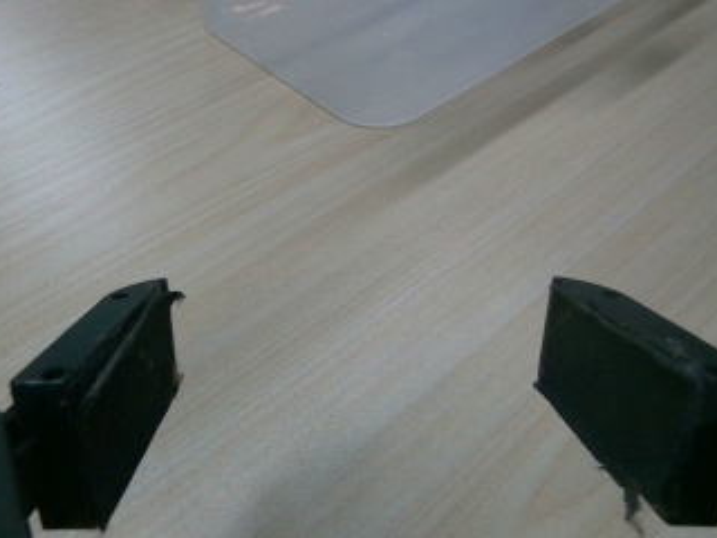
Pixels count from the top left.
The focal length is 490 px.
Query: For this image, determine the depth of the spot at pixel (59,108). In centimeters, please.
Result: 24.2
Query: Depth of the spot at pixel (267,274) from the viewer? In centimeters, please.
Result: 18.1
Query: closer one? the spot at pixel (157,93) / the spot at pixel (494,236)
Result: spot at pixel (494,236)
Query: Camera-to-spot at pixel (426,265) range? In centimeters, please.
Result: 18.6
Query: Tell me how far into the scene the spot at pixel (415,164) sits, measured from the camera. In centimeters, please.
Result: 22.2
Query: From the camera, how far is the spot at pixel (310,119)? In centimeters, please.
Result: 24.2
Query: How far apart are the spot at pixel (494,236) and the spot at pixel (267,274) in real space, point to point? In centimeters, please.
Result: 9.0
